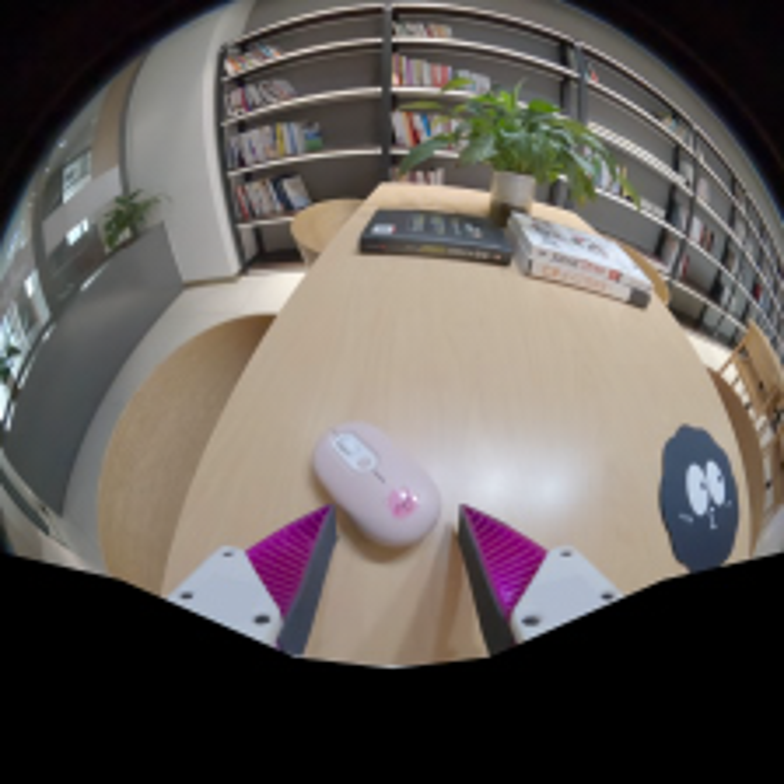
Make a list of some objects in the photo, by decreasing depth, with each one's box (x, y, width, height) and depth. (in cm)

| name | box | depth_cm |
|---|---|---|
| white book | [284, 175, 28, 35] | 172.9 |
| wooden chair | [290, 200, 70, 66] | 73.9 |
| black book | [360, 210, 151, 56] | 45.6 |
| white book | [528, 259, 123, 49] | 41.4 |
| white book | [508, 210, 143, 84] | 40.3 |
| pink computer mouse | [315, 424, 126, 122] | 18.1 |

